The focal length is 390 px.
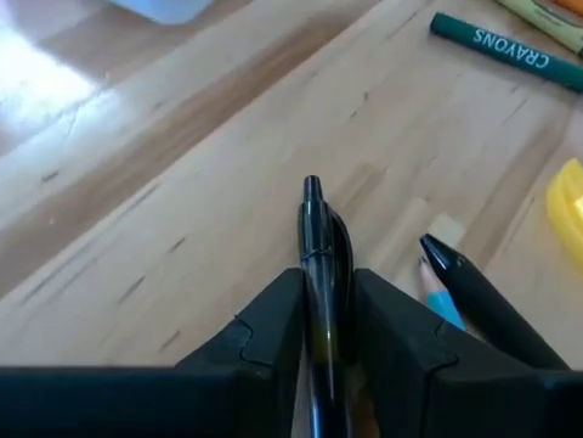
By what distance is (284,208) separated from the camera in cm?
11.1

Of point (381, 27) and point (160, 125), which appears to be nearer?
point (160, 125)

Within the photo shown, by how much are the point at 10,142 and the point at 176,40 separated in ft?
0.211

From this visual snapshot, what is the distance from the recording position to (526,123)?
128mm

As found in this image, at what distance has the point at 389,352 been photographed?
77 millimetres

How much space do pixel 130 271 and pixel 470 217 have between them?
0.094 meters

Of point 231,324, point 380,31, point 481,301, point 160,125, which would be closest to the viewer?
point 231,324

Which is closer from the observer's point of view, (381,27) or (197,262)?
(197,262)

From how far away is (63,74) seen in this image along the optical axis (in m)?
0.133

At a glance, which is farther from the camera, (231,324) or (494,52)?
(494,52)

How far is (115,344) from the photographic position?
93 millimetres

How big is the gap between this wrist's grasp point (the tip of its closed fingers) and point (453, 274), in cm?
3.3

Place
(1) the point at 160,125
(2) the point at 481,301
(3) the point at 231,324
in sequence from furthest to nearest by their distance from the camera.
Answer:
(1) the point at 160,125 > (2) the point at 481,301 > (3) the point at 231,324

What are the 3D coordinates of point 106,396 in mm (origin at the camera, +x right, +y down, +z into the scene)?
(-16, 15, 34)

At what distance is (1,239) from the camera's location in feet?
0.344

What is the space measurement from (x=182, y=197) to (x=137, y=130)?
0.095 feet

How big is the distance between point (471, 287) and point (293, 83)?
0.279 feet

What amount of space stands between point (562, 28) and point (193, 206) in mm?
146

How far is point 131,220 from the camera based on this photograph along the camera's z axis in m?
0.108

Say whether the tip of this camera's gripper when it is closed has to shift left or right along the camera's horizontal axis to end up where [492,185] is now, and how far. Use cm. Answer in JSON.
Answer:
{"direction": "right", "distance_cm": 4.9}

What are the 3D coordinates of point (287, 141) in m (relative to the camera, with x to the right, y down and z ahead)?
(-0.001, -0.024, 0.122)

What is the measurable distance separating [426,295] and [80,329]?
8.6 cm

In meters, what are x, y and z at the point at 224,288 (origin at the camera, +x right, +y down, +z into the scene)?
(-0.017, 0.018, 0.100)

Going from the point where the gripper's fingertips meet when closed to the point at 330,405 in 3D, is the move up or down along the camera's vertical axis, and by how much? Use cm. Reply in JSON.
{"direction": "down", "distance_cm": 2.1}

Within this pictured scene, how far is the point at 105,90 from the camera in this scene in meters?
0.130

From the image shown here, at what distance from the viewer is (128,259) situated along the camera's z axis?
4.07 inches

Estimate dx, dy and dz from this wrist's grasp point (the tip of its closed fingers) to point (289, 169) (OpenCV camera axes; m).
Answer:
(-0.011, -0.035, 0.008)
